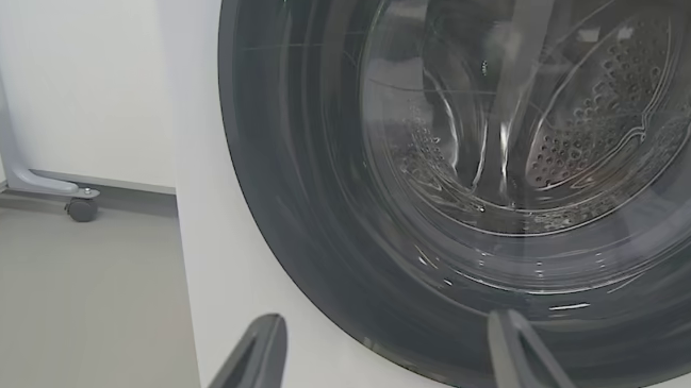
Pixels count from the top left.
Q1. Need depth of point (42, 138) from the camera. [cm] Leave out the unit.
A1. 101.8

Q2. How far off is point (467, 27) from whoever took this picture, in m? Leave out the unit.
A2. 0.367

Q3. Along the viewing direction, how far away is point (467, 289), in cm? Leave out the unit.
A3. 39.9

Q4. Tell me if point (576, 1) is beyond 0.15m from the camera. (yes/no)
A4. yes

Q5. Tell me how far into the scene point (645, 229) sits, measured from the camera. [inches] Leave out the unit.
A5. 15.3

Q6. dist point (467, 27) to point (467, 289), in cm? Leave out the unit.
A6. 19.3

